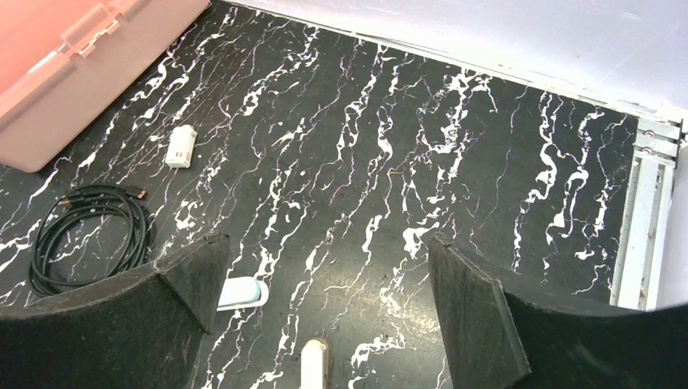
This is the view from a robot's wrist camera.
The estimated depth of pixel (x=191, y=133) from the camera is 507 mm.
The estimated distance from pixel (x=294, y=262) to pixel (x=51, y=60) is 401 mm.
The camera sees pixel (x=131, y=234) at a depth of 454 mm.
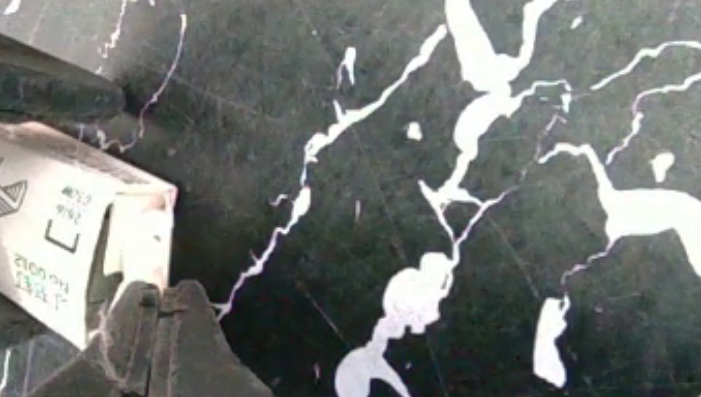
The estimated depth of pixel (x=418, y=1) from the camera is 128 mm.
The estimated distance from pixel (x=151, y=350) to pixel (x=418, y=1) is 60 mm.
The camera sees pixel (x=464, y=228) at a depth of 125 mm.
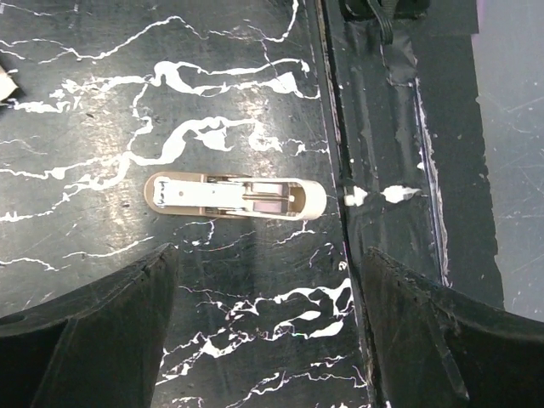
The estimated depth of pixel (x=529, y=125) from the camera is 305 mm.
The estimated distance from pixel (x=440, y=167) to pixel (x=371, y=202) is 64 mm.
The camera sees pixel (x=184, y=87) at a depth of 239 mm.
